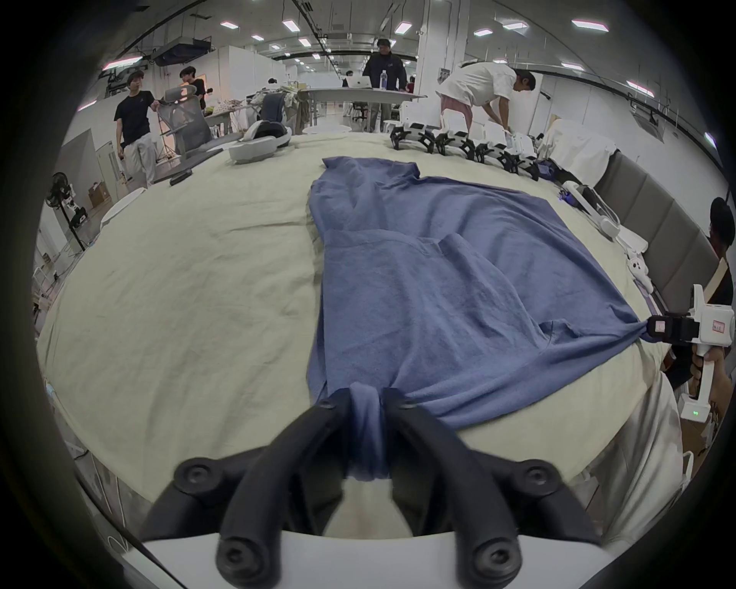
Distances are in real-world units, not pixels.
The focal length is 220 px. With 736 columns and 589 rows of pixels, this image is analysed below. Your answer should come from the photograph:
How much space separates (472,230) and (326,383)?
0.921ft

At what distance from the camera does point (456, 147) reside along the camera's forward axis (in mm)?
675

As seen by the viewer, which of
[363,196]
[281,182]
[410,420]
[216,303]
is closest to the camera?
[410,420]

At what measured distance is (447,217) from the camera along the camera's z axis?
0.296 m

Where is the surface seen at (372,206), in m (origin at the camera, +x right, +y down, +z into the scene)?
(0.005, -0.117, 0.272)

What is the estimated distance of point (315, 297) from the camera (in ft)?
0.625

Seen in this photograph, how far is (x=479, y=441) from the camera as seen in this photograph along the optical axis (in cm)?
11.6

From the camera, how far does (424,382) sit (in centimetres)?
12.8

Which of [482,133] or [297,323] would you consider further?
[482,133]

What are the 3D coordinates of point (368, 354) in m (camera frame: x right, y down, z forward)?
(0.000, 0.039, 0.136)

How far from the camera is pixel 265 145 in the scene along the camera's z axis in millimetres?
488

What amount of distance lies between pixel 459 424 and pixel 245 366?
0.157 m

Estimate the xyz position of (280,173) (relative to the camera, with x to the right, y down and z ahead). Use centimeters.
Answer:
(-19.7, -27.1, 41.2)

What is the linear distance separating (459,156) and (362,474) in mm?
934

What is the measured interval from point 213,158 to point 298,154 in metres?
0.466

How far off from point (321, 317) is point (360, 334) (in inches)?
1.48

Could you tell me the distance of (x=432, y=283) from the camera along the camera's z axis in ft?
0.578

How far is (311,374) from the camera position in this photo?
0.472 ft

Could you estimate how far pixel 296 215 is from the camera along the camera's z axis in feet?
0.936

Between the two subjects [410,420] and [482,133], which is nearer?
[410,420]

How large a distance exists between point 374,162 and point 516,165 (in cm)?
68.3

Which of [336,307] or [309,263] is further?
[309,263]

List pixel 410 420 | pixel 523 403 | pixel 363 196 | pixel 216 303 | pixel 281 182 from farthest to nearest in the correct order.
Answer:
pixel 281 182, pixel 363 196, pixel 216 303, pixel 523 403, pixel 410 420
